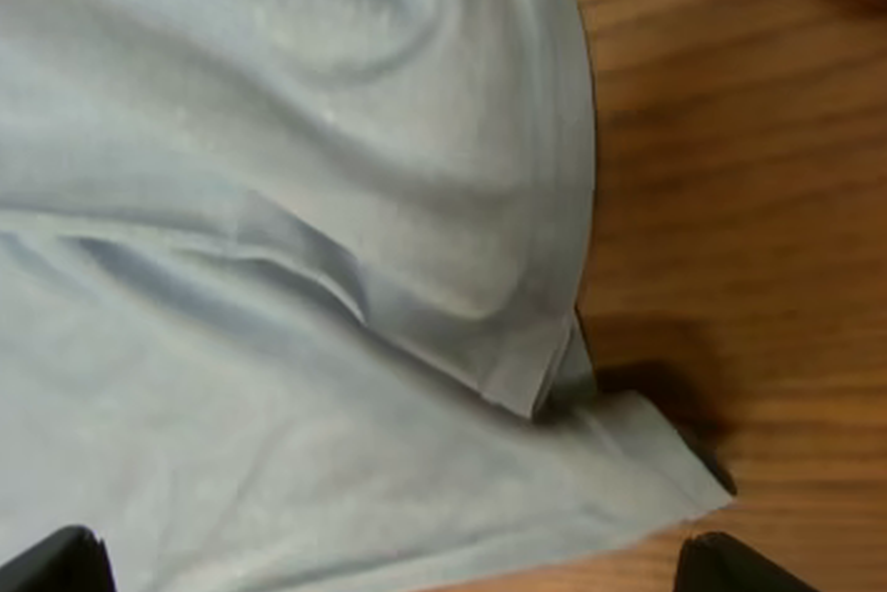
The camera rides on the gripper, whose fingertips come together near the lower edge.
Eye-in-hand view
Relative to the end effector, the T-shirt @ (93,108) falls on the left.
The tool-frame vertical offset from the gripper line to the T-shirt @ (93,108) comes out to 18 mm up.
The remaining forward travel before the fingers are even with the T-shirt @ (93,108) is 161 mm.
